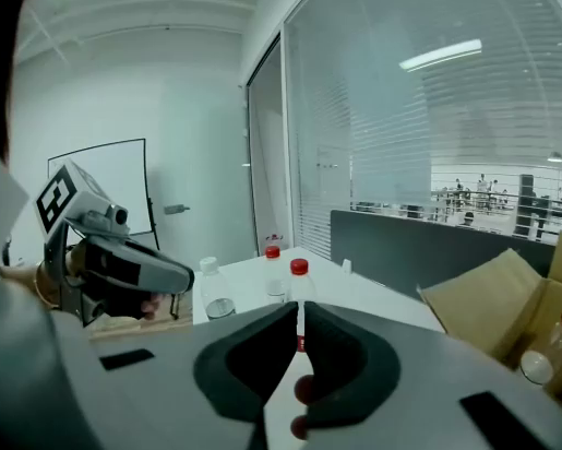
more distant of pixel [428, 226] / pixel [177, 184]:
Pixel [177, 184].
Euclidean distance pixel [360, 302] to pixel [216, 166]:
66.7 inches.
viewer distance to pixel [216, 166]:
63.1 inches.
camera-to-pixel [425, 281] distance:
14.1 inches.
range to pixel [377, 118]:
18.4 inches.
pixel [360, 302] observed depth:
17.6 inches.
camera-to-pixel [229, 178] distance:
66.7 inches.
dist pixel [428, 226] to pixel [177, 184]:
71.8 inches.
